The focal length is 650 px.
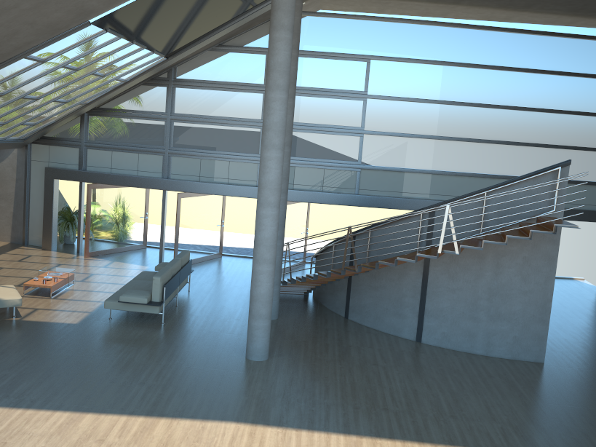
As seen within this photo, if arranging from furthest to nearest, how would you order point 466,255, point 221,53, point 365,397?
point 221,53, point 466,255, point 365,397

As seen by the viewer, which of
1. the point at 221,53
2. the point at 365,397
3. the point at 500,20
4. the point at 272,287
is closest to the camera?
the point at 365,397

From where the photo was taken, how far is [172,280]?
12.6 metres

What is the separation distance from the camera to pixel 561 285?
61.2ft

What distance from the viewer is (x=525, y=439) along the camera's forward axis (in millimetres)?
8725

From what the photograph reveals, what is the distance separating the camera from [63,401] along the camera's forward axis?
28.0 feet

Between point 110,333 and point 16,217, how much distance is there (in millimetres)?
8328

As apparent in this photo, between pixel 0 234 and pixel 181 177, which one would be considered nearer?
pixel 181 177

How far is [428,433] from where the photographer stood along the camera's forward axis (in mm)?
8625

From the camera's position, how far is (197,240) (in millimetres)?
17330

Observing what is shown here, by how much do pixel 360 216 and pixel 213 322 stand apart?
18348mm

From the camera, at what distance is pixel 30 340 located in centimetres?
1062

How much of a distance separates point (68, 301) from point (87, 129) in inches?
231

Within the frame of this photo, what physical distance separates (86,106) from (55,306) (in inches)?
223

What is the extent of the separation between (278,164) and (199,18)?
430cm

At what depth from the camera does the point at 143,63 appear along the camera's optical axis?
1439 cm

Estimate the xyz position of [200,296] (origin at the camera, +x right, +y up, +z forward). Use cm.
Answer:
(-215, -161, 1418)

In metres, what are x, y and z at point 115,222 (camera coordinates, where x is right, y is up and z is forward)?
(-5.06, 0.03, 17.68)

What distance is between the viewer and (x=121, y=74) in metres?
14.5

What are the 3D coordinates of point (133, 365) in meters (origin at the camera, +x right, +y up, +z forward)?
(-2.55, -2.20, 9.95)

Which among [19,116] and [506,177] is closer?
[19,116]

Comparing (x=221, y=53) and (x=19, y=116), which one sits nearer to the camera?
(x=19, y=116)

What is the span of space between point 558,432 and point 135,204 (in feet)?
41.9
